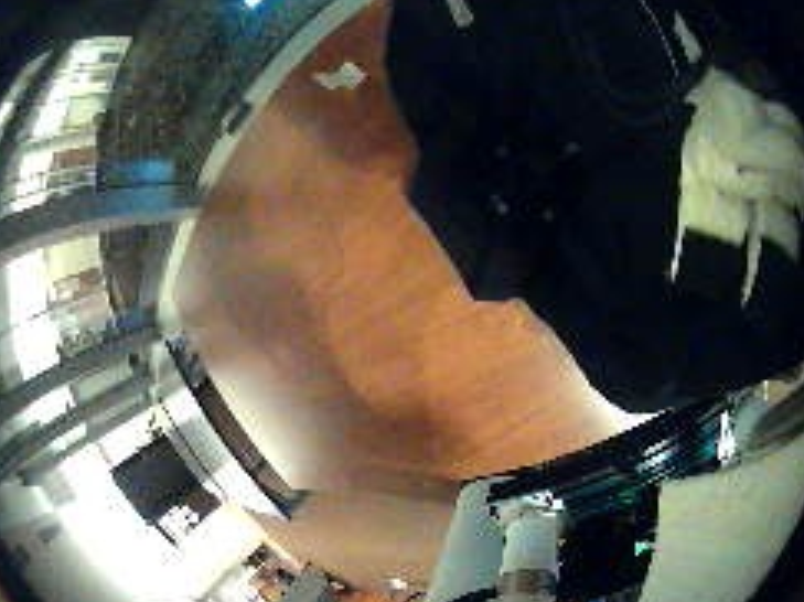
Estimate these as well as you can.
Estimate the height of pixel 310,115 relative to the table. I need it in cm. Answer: 0.0cm
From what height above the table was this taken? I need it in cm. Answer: 24.1cm
